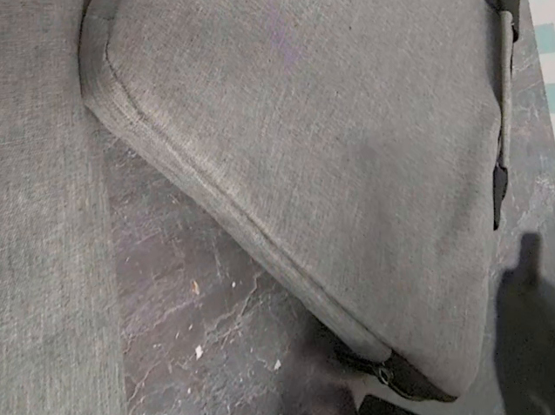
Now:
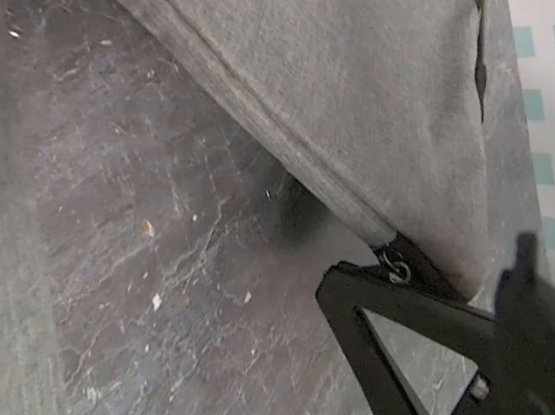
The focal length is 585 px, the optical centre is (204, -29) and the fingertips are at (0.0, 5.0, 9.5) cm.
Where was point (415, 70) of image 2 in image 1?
[428, 191]
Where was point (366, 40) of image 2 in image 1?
[383, 176]
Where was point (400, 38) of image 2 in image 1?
[417, 163]
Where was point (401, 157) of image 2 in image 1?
[401, 282]
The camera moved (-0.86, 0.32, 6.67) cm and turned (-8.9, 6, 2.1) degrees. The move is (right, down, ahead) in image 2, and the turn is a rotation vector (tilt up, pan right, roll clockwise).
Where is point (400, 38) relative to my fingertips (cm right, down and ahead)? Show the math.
In image 1: (417, 163)
Lens distortion: small
With the camera's turn undone = (417, 163) rotated by (8.9, -6, -2.1) degrees = (348, 56)
Disparity in x = 348 - 400 = -52 px
Pixels from centre = 348 - 204 = 144 px
Depth = (focal length * move right - pixels from centre * move ahead) / disparity = (585 * (-0.86) - 144 * 6.67) / (-52) = (-503.1 - 960.48) / (-52) = -1463.58 / (-52) = 28.1 cm
Right of the camera ≈ 9.4 cm
Down from the camera ≈ 3.0 cm
Offset = (right, down, depth) - fingertips = (9.4, 3.0, 28.1) - (0.0, 5.0, 9.5) = (9.4, -2.0, 18.6) cm
Would the fingertips close on that exact spot? no
